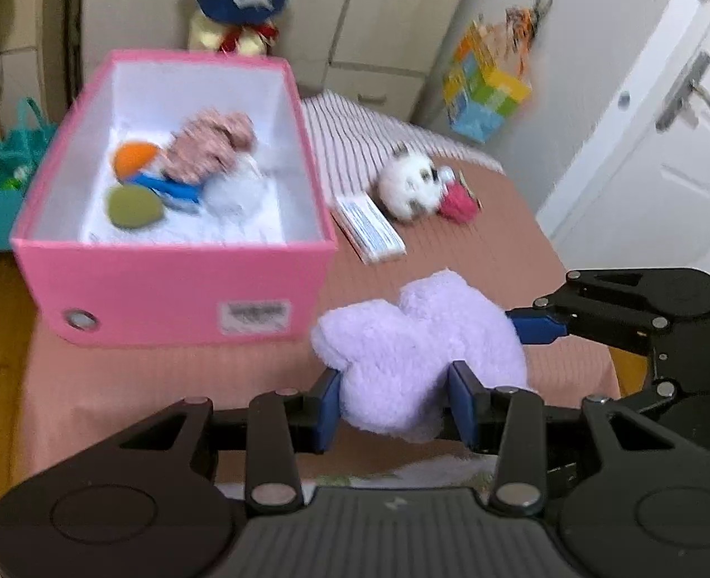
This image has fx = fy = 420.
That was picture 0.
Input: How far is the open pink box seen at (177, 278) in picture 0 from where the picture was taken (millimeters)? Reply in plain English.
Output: 230 millimetres from the camera.
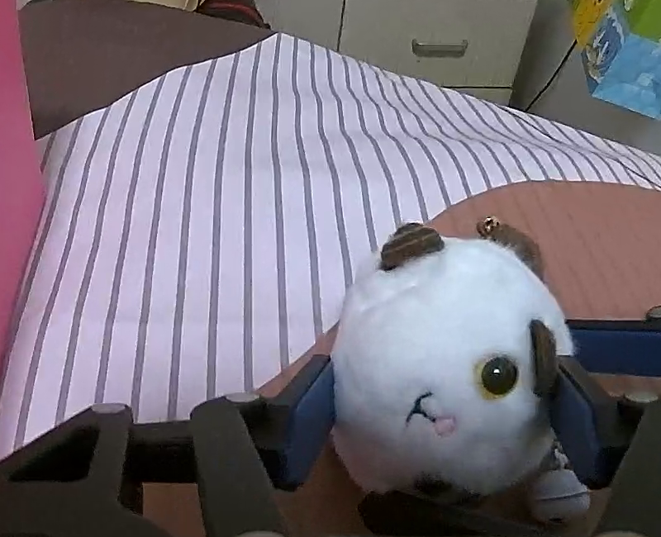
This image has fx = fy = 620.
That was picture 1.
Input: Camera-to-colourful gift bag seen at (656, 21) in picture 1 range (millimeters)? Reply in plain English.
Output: Its depth is about 526 millimetres.
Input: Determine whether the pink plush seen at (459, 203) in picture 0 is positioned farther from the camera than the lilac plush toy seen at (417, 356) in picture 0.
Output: yep
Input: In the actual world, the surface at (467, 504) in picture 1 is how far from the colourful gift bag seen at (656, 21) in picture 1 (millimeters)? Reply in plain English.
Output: approx 575 millimetres
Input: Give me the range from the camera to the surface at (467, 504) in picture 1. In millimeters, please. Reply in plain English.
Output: 139 millimetres.
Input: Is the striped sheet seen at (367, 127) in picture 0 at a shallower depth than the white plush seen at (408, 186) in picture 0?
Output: nope
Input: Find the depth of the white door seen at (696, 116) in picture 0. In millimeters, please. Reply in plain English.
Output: Maybe 663 millimetres.
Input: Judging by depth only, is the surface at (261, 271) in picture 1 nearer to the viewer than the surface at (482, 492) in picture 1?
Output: nope
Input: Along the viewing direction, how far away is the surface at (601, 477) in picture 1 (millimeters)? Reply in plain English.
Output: Its depth is about 93 millimetres.
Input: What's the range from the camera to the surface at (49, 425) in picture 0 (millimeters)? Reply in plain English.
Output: Approximately 220 millimetres.
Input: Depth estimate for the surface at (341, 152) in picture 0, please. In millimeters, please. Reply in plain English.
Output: 499 millimetres from the camera.
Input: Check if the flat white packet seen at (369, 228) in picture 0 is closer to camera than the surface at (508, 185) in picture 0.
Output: yep
